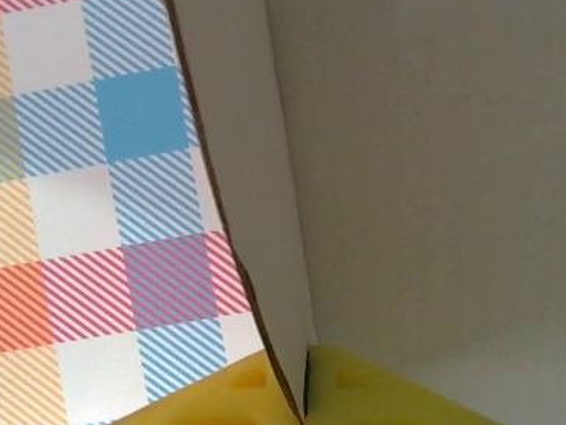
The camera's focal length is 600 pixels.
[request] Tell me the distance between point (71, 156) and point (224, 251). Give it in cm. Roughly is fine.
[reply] Around 19 cm
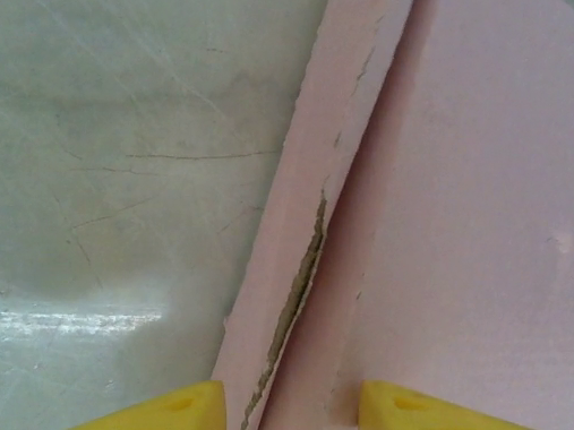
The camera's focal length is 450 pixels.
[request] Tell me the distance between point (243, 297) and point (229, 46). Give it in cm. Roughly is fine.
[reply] Around 6 cm
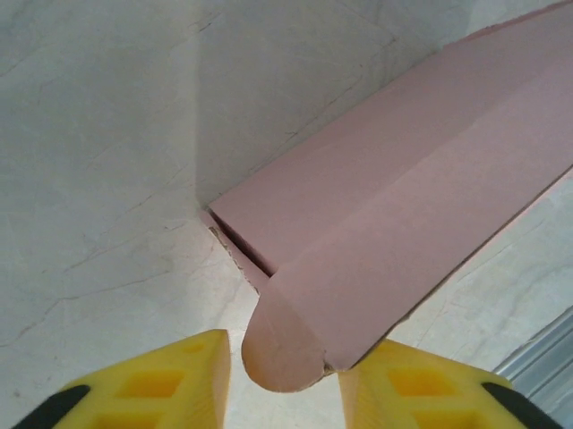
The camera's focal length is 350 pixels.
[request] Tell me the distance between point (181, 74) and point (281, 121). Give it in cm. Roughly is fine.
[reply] Around 6 cm
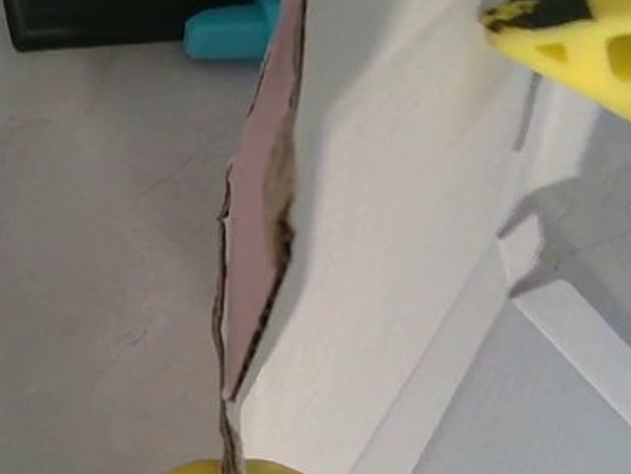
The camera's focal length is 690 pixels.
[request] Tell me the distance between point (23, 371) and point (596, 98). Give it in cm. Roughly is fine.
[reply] Around 20 cm
